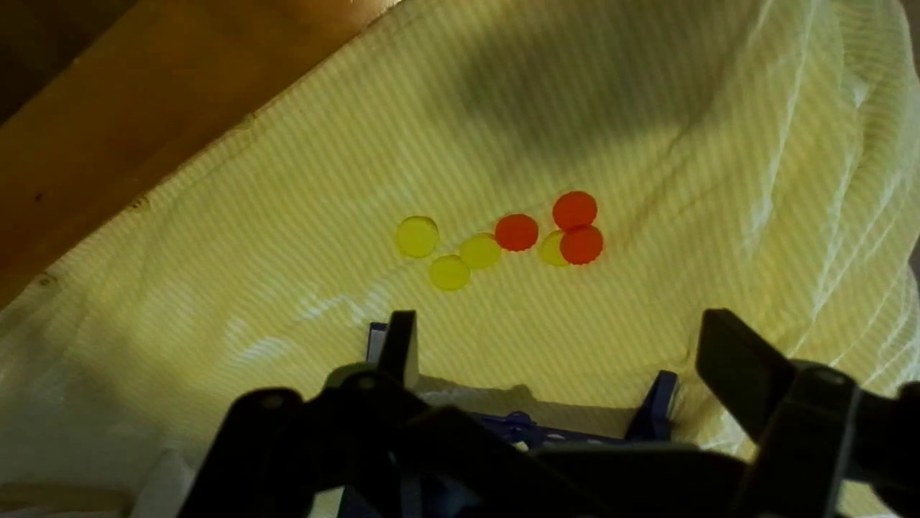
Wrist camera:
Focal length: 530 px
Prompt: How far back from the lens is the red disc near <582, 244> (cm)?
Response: approx. 39.2 centimeters

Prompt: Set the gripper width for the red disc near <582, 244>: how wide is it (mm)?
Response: approx. 31 millimeters

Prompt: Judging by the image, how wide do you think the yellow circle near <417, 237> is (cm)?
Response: approx. 3.4 centimeters

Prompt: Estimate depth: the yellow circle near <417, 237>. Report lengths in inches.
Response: approx. 15.5 inches

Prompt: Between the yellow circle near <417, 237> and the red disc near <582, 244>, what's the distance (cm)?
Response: approx. 12.3 centimeters

